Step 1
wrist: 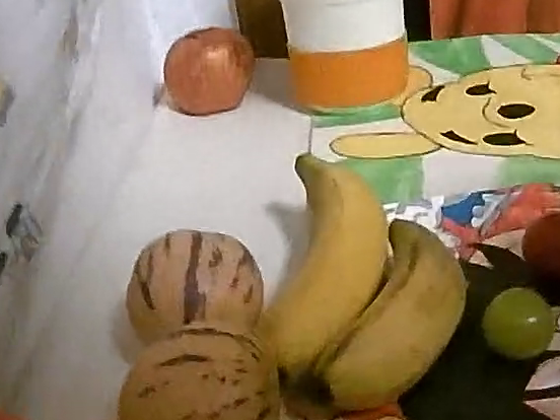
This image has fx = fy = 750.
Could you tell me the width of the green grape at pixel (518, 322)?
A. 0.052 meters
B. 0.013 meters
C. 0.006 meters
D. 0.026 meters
D.
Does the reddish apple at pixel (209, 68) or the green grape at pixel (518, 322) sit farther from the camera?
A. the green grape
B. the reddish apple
B.
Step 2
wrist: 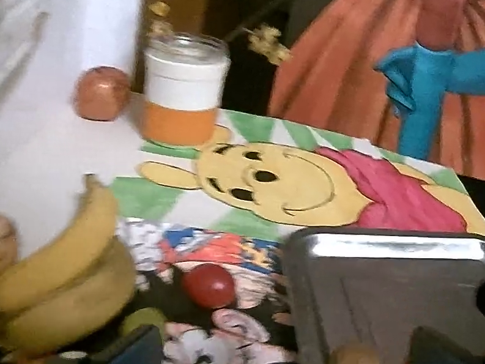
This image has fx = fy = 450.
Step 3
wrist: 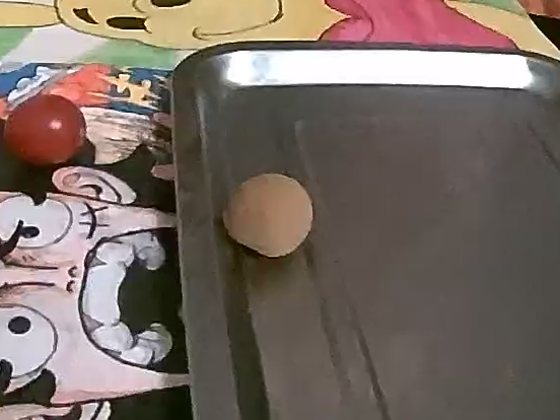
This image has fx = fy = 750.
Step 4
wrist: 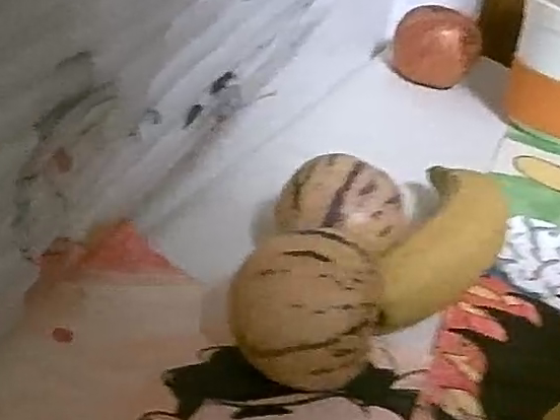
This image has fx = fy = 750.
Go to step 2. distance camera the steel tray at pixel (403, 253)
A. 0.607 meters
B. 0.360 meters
B.
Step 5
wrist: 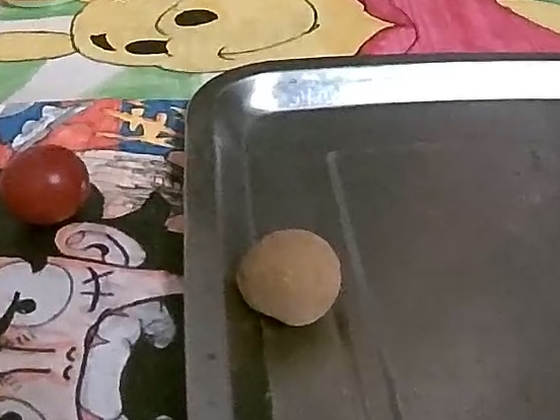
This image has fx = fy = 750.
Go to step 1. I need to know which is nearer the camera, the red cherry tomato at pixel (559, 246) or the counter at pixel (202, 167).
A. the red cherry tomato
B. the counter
A.
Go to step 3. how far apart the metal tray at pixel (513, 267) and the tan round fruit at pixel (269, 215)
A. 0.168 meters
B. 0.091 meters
B.
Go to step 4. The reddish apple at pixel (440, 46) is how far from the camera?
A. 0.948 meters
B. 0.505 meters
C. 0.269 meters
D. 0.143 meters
B.
